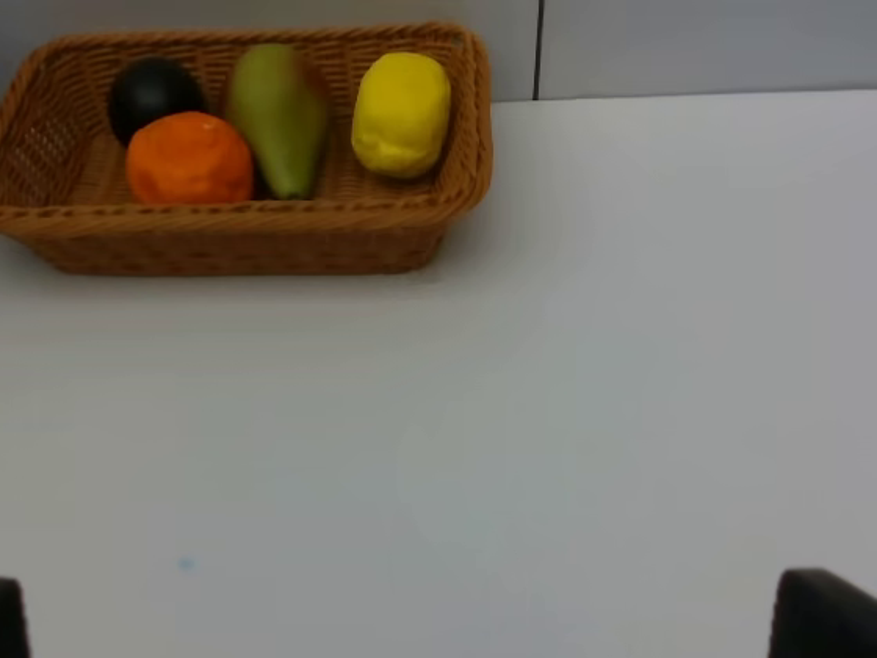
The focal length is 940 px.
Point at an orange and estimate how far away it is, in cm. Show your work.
Position in the image: (190, 157)
Endpoints: (127, 157), (251, 157)
Size in the image = 251 - 127 = 124 px
Physical size ≈ 7.2 cm
Depth = focal length × physical size / size in the image = 940 × 7.2 / 124 = 54.6 cm
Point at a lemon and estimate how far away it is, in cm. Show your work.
Position in the image: (404, 93)
Endpoints: (391, 176), (412, 54)
Size in the image = √((412 - 391)² + (176 - 54)²) = 124 px
Physical size ≈ 7.5 cm
Depth = focal length × physical size / size in the image = 940 × 7.5 / 124 = 56.9 cm
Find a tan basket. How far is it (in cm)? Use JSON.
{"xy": [43, 179], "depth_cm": 59.2}
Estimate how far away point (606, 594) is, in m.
0.409
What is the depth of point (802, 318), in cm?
51.0
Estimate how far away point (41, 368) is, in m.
0.522
